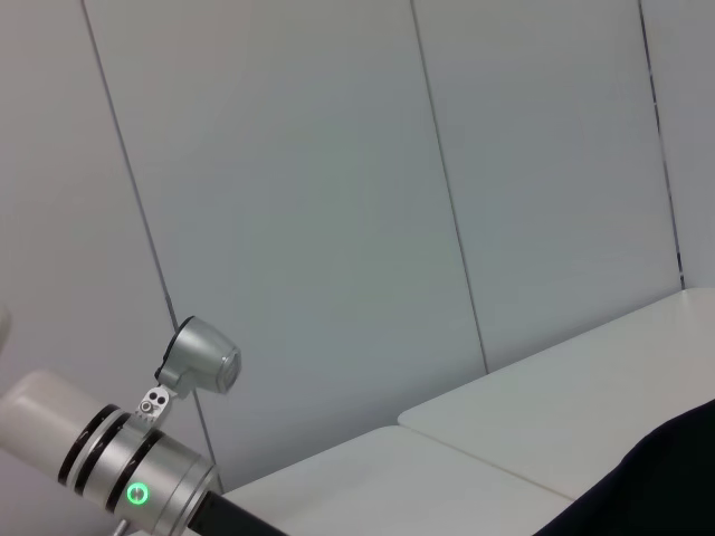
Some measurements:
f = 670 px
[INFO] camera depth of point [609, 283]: 105 centimeters
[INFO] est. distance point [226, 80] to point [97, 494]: 51 centimeters
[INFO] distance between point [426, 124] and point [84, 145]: 42 centimeters
